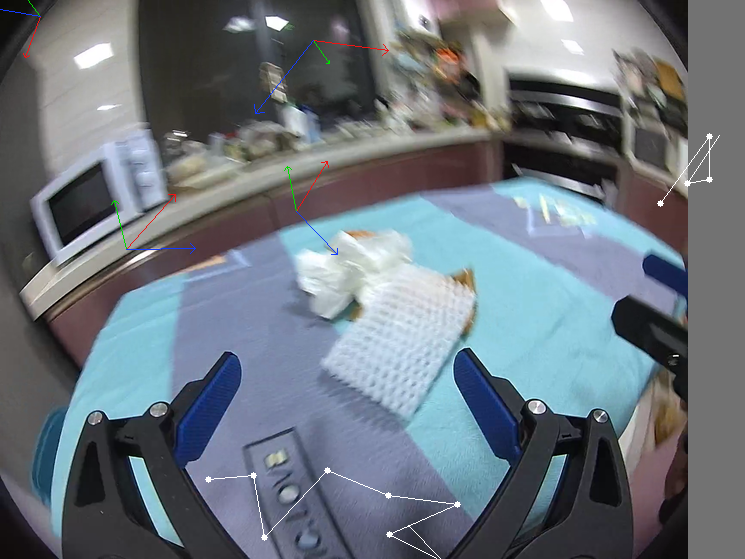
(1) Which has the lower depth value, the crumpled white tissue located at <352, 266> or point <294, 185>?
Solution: It's the crumpled white tissue located at <352, 266>.
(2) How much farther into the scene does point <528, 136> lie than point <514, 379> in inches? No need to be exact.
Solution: Roughly 40 in.
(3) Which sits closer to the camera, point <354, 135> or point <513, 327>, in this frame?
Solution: The nearer one is point <513, 327>.
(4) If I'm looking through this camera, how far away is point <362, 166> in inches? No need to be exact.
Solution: 32 in, roughly.
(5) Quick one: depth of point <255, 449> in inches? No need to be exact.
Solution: Looks like 6 in.
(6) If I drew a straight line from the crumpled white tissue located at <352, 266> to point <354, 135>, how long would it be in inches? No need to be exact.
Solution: ~50 in
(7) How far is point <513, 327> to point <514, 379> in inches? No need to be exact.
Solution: Just about 2 in.
